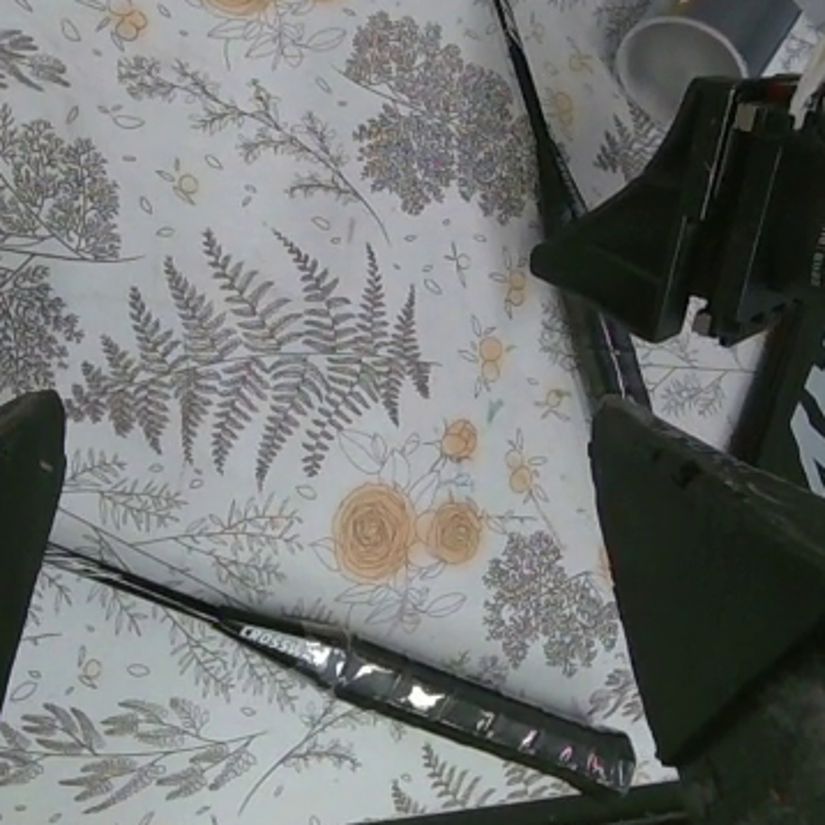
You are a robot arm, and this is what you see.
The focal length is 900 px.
tcp to the handle seen at (593,759) along the approach axis, how far
Reply in plain English. I'd say 0.6 inches.
In this wrist-cam shot, is the handle seen at (593,759) on the left or the right side of the fingers? Reply in plain English. It's right for the handle seen at (593,759).
